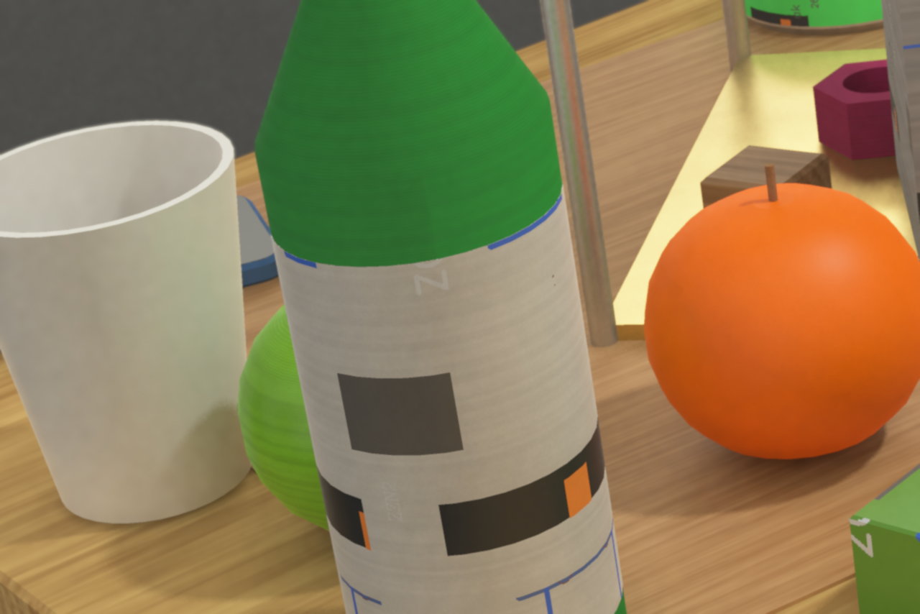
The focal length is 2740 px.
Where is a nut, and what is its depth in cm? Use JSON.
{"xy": [856, 111], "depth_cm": 91.0}
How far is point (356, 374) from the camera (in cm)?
61.5
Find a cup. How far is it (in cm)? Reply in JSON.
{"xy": [126, 314], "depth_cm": 73.7}
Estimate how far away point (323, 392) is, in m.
0.626
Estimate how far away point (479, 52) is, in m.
0.601
